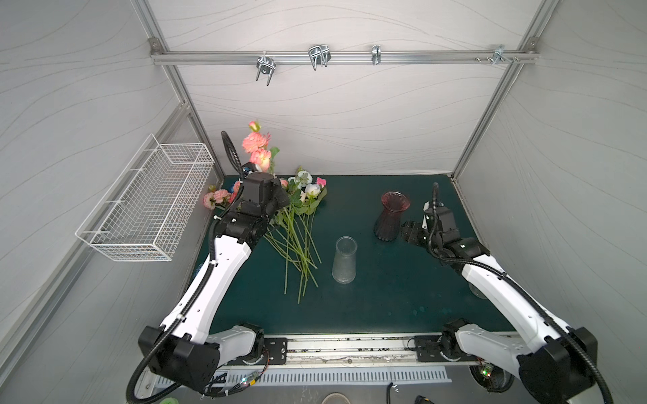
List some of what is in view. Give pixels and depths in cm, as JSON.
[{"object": "red ribbed glass vase", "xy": [388, 230], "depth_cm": 95.0}, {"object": "white wire basket", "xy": [142, 214], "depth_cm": 69.5}, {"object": "aluminium base rail", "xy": [327, 349], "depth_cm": 76.4}]
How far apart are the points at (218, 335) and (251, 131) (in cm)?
54.2
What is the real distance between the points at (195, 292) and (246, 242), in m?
0.12
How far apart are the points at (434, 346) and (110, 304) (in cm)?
90.8
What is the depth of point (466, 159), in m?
1.18
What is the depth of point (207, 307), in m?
0.41
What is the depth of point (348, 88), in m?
0.92
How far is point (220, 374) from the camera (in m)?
0.73
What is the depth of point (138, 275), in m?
0.72
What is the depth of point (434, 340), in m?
0.77
